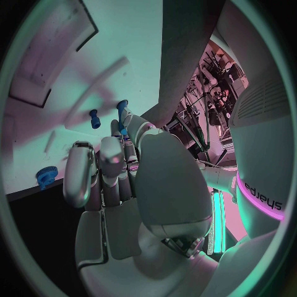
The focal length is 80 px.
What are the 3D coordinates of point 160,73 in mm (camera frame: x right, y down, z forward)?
(26, -110, 129)

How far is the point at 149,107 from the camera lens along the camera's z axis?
222 mm

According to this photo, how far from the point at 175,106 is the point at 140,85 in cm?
29.4

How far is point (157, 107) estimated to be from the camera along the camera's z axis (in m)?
0.257

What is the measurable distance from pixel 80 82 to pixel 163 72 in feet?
0.442

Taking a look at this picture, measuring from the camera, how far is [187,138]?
1367 millimetres

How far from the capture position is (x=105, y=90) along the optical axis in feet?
0.289

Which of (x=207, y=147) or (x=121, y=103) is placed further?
(x=207, y=147)

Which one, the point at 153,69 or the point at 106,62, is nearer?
the point at 106,62

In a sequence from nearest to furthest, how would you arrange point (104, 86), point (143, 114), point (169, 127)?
point (104, 86) → point (143, 114) → point (169, 127)

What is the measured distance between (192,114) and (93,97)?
2.319 ft

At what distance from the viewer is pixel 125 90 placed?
0.112m

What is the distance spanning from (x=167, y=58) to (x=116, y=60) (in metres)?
0.088

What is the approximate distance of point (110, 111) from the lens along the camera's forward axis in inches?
5.07

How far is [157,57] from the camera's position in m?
0.092

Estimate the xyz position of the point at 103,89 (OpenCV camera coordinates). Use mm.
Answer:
(-53, -58, 85)

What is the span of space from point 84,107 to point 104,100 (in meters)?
0.029

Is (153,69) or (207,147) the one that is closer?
(153,69)

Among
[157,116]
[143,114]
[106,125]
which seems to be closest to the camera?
[106,125]

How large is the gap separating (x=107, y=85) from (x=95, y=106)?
0.099 ft

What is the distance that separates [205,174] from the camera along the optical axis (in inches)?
15.31

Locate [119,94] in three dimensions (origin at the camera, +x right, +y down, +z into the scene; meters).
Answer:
(-0.040, -0.064, 0.112)

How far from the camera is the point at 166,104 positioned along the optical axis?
0.941 feet
